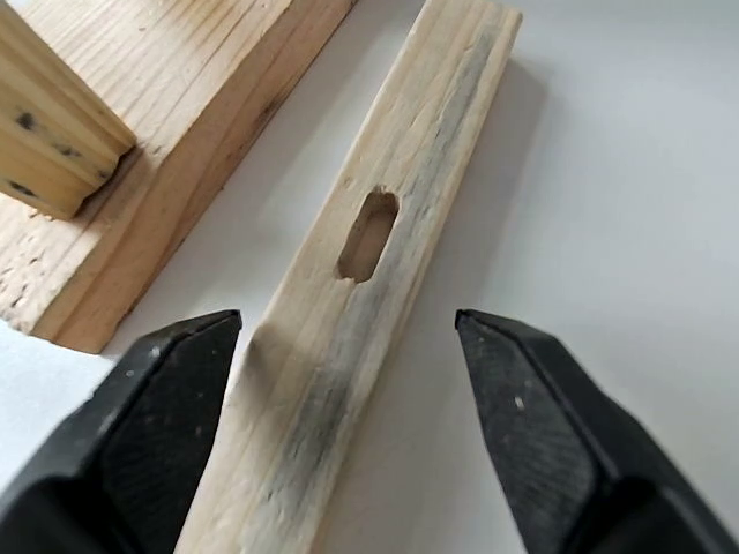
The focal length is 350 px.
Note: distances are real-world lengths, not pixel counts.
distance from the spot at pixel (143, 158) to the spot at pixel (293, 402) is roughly 9 cm
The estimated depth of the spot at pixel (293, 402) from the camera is 9 cm.
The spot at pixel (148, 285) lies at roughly 13 cm from the camera.
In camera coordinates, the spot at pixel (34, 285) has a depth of 10 cm.
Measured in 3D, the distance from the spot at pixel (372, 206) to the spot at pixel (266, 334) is 5 cm.
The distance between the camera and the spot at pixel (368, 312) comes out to 10 cm.
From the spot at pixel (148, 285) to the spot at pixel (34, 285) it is 3 cm.
